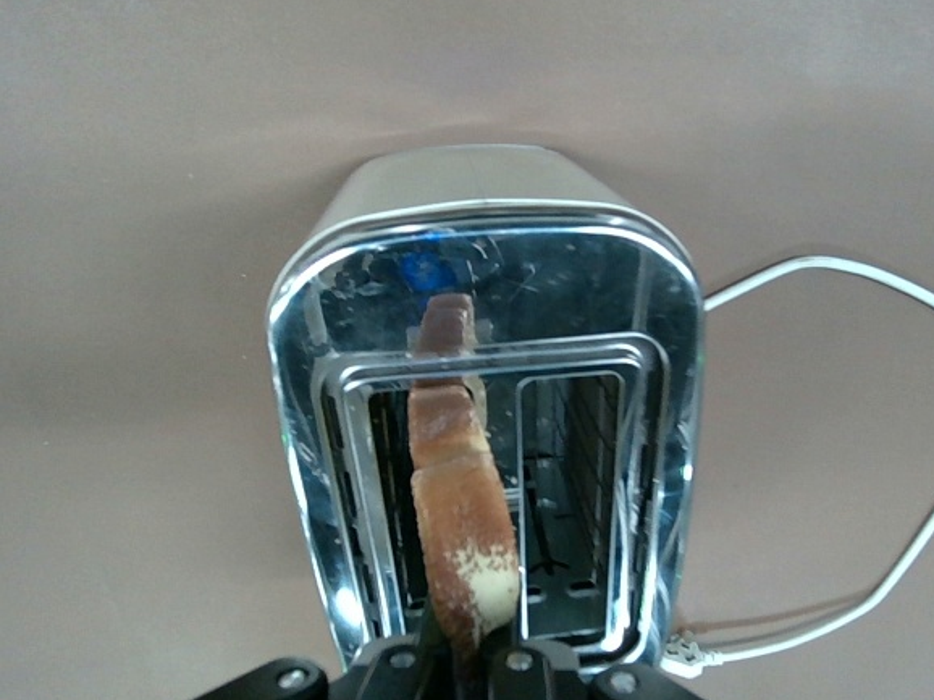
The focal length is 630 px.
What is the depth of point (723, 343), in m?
0.423
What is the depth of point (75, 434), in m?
0.392
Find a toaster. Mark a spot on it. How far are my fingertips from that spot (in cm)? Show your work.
Where the fingertips would meet: pixel (480, 613), depth: about 16.4 cm
Toaster: pixel (584, 362), depth: about 21.3 cm
Ahead = object depth - fingertip depth = 21.3 - 16.4 = 4.9 cm
Right of the fingertips: about 3.2 cm
Down from the fingertips: about -6.8 cm
Distance = sqrt(ahead^2 + right^2 + down^2) = sqrt(4.9^2 + 3.2^2 + (-6.8)^2) = 9.0 cm
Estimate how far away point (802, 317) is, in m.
0.422
